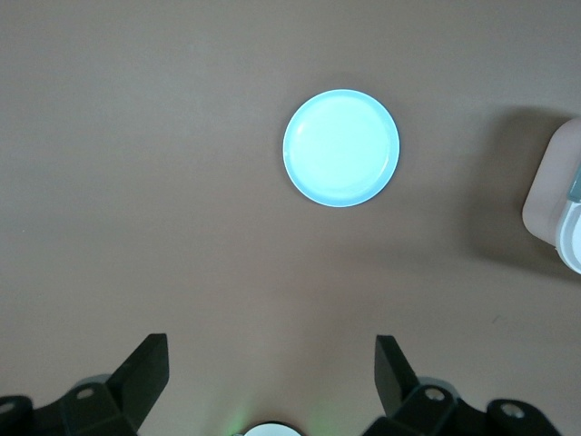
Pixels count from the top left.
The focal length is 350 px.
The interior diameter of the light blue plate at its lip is 6.8 inches.
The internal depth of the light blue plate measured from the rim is 0.4 inches.
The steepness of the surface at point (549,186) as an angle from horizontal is 81 degrees.
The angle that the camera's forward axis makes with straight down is 13 degrees.
